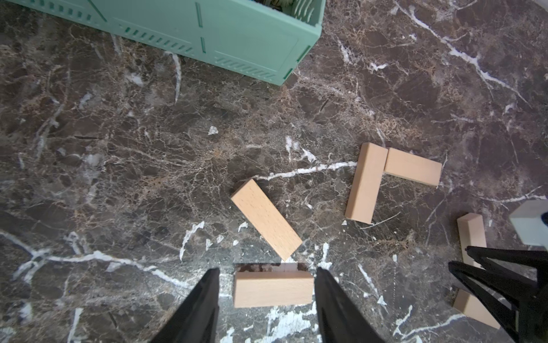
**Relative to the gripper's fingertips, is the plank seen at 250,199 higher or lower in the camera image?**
higher

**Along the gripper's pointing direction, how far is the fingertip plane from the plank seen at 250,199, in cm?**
10 centimeters

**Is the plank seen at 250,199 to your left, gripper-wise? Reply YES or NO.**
YES

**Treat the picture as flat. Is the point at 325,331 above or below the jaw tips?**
below

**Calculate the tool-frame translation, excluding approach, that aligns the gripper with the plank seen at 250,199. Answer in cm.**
2 centimeters left, 3 centimeters down

